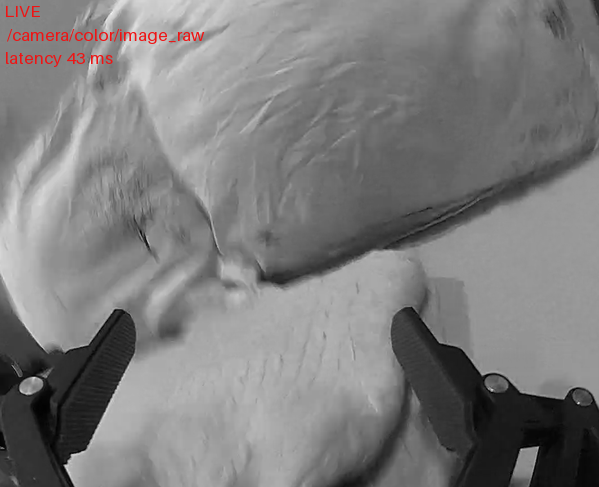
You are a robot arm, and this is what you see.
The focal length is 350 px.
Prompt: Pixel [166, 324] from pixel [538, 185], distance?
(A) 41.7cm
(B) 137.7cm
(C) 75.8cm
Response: (A) 41.7cm

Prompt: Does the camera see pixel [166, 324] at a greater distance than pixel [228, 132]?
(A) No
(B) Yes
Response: (B) Yes

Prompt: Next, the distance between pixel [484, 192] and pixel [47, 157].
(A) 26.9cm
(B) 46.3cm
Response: (B) 46.3cm

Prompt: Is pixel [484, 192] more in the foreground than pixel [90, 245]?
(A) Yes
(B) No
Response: (A) Yes

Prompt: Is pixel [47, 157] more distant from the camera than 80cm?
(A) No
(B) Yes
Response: (A) No

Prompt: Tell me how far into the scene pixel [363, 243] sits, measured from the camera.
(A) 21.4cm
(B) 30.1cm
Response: (B) 30.1cm

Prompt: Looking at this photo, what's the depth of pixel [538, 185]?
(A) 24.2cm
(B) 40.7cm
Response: (A) 24.2cm

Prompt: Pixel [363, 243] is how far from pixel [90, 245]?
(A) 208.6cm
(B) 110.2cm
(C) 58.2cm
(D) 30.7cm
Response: (D) 30.7cm

